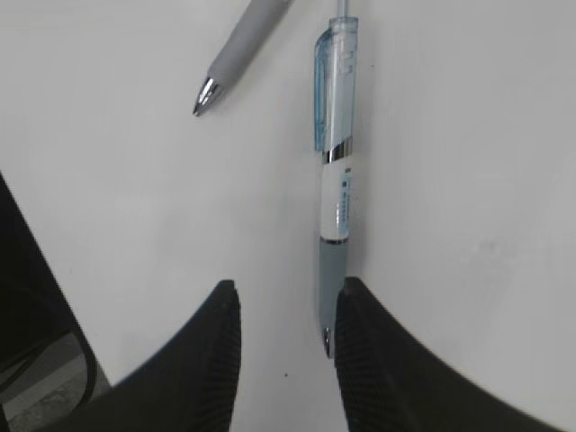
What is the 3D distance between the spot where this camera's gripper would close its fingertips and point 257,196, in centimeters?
7.6

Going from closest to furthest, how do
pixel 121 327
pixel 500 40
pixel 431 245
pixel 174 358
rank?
1. pixel 174 358
2. pixel 500 40
3. pixel 431 245
4. pixel 121 327

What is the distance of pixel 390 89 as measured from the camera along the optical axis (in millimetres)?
176

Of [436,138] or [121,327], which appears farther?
[121,327]

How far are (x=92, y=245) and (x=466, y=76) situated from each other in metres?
0.176

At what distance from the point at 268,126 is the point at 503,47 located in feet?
0.311

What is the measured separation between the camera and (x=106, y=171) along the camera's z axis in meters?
0.195

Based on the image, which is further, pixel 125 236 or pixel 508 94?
pixel 125 236

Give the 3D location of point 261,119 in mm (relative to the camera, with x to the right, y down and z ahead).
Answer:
(-12, -33, 183)

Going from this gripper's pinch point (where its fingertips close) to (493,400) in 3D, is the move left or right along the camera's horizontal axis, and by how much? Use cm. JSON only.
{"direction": "right", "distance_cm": 3.2}

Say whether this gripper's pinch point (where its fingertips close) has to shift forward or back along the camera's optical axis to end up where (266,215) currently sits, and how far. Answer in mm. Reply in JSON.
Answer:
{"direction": "forward", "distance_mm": 72}

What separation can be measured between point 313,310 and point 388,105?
96 mm

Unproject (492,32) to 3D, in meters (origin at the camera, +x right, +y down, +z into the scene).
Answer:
(0.076, -0.063, 0.168)

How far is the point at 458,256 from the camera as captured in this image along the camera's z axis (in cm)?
18.9

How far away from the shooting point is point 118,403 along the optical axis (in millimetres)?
66

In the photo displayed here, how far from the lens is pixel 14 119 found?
19.4cm

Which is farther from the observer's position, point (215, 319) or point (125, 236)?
point (125, 236)

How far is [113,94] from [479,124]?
150mm

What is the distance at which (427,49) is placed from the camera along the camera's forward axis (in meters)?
0.171

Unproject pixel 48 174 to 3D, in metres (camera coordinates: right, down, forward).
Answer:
(-0.107, -0.011, 0.198)

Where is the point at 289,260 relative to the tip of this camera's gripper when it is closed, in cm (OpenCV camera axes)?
(0.1, 0.2, 7.6)

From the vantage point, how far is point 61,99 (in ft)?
0.620

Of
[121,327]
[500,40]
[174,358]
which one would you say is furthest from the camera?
[121,327]

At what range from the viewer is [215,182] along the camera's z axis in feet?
0.627

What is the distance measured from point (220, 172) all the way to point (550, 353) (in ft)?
0.538

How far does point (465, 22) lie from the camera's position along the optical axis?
0.168m
